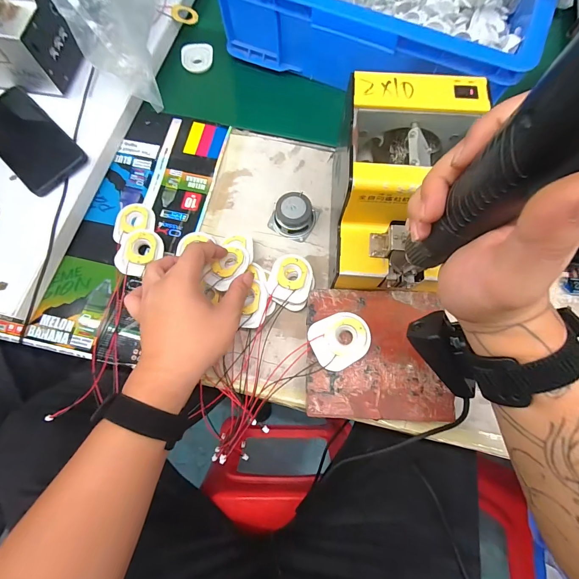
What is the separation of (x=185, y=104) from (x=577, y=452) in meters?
0.62

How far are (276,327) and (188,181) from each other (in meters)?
0.24

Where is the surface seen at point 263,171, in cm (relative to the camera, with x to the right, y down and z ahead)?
(-3.5, -16.2, 43.8)

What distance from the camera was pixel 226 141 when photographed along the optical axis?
1.463 feet

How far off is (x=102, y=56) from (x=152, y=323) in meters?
0.31

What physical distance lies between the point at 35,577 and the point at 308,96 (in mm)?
665

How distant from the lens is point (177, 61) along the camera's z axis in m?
0.50

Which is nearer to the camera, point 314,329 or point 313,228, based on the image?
point 314,329

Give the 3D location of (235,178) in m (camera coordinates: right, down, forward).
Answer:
(-0.074, -0.152, 0.436)

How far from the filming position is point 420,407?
311 mm

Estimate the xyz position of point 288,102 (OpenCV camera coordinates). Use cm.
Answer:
(-0.2, -33.4, 57.0)

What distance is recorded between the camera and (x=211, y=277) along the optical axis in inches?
14.53

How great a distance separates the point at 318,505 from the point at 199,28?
70.6 cm

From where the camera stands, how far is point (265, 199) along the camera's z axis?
428 mm

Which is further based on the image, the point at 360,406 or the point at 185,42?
the point at 185,42

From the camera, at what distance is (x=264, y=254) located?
0.40 metres

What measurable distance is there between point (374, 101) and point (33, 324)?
438mm

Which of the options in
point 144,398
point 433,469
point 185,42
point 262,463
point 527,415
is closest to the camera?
point 527,415

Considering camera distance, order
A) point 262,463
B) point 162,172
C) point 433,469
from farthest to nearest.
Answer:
point 262,463, point 162,172, point 433,469

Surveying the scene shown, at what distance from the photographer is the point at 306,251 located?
405mm

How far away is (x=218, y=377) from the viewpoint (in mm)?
352

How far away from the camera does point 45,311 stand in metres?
0.38

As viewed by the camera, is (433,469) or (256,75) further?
(256,75)
